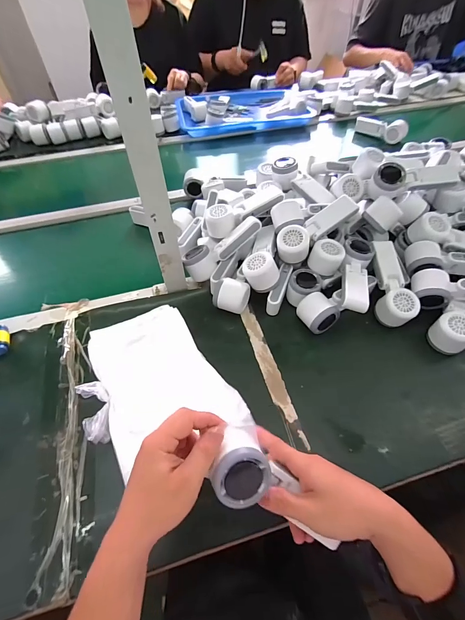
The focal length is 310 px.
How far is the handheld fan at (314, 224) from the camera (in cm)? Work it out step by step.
Edges: (278, 256), (354, 202)
Real span: about 17.4 cm
Span in the image = sqrt((354 - 278)^2 + (256 - 202)^2) = 93 px
Depth = focal length * real span / span in the image = 310 * 17.4 / 93 = 58.0 cm
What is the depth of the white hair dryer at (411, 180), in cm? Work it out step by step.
Edges: (365, 184), (459, 178)
Real span: about 18.5 cm
Span in the image = sqrt((459 - 365)^2 + (184 - 178)^2) = 94 px
Depth = focal length * real span / span in the image = 310 * 18.5 / 94 = 61.0 cm
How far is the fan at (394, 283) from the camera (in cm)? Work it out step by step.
Edges: (390, 240), (393, 327)
Real span: about 15.9 cm
Span in the image = sqrt((393 - 390)^2 + (327 - 240)^2) = 87 px
Depth = focal length * real span / span in the image = 310 * 15.9 / 87 = 56.7 cm
